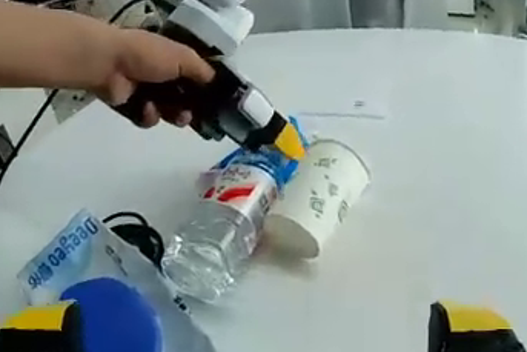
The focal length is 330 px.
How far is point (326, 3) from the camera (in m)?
1.043
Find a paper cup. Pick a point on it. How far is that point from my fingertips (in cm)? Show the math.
Where the fingertips would meet: pixel (273, 296), depth: about 12.8 cm
Paper cup: pixel (321, 195), depth: about 24.2 cm
Ahead = object depth - fingertip depth = 24.2 - 12.8 = 11.4 cm
Right of the fingertips: about 4.6 cm
Down from the fingertips: about -3.1 cm
Distance = sqrt(ahead^2 + right^2 + down^2) = sqrt(11.4^2 + 4.6^2 + (-3.1)^2) = 12.7 cm
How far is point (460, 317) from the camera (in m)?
0.077
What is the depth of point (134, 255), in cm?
25.3
